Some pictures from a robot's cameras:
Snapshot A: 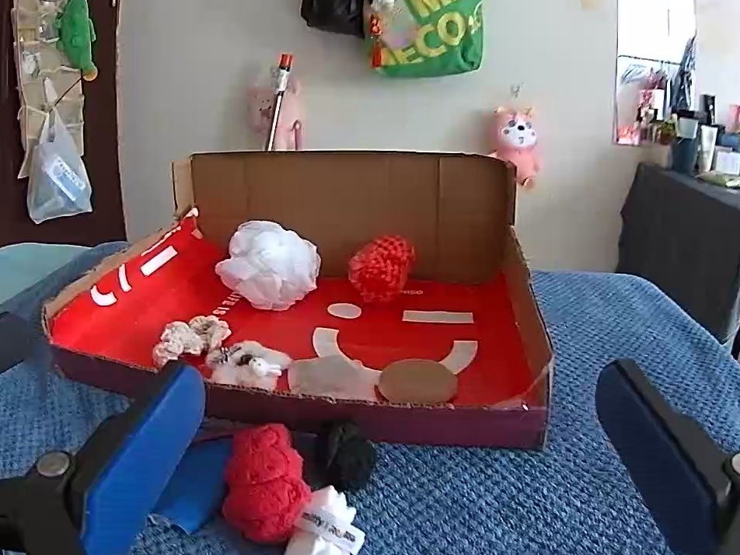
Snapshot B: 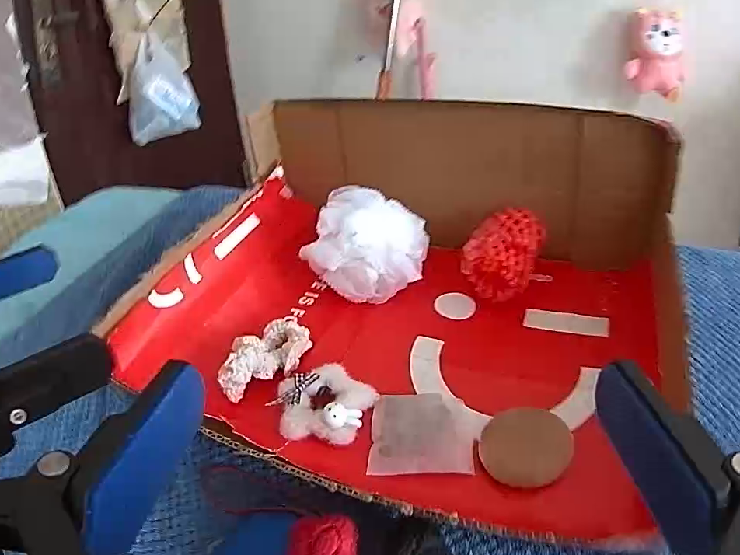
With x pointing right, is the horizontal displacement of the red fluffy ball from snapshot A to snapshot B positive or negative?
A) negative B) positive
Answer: B
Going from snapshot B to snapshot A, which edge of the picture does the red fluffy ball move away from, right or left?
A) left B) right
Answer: B
